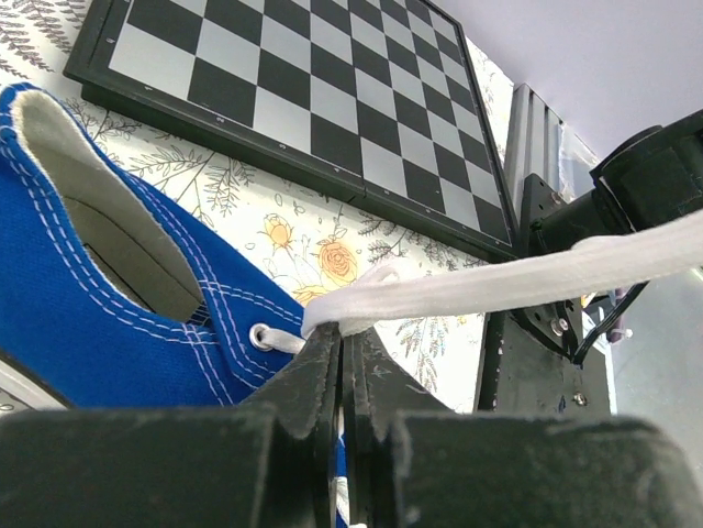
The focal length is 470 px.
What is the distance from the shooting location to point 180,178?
23.5 cm

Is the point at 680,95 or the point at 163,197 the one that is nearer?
the point at 163,197

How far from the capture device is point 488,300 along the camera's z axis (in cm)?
9.9

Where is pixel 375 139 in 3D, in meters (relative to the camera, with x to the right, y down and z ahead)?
(0.016, -0.083, 0.316)

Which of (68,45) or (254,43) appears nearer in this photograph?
(68,45)

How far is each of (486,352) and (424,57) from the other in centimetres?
27.0

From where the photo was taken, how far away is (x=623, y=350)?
42.5 cm

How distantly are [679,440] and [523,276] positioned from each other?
43.1cm

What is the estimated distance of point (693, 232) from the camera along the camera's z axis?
79mm

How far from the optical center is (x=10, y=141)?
0.116 m

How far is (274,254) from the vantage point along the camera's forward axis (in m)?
0.247

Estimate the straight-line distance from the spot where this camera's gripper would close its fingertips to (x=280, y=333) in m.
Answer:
0.023

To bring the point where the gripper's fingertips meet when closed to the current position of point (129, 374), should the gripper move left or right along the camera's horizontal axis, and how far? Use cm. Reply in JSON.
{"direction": "left", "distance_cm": 6.2}

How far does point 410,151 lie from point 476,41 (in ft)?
1.161

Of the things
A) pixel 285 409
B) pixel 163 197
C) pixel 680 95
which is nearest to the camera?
pixel 285 409

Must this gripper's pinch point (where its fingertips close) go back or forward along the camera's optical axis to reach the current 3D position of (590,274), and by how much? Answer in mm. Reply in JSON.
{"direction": "back", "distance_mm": 61}

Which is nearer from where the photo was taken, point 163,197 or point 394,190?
point 163,197

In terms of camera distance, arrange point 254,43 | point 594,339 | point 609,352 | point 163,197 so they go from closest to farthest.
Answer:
point 163,197, point 254,43, point 594,339, point 609,352

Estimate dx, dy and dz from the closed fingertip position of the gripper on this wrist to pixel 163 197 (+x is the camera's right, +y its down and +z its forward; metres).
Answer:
(-0.059, -0.042, 0.003)

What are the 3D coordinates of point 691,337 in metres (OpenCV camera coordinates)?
(0.398, 0.085, 0.543)

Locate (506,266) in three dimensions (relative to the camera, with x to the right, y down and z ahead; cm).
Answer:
(3.2, 0.1, 9.8)

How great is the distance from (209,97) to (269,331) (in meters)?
0.148

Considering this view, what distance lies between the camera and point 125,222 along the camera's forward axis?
167 millimetres

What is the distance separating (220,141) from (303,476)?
22.3cm

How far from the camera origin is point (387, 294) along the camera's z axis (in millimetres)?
111

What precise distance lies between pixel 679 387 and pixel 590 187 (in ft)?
0.826

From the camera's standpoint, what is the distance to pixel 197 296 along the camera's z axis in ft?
0.578
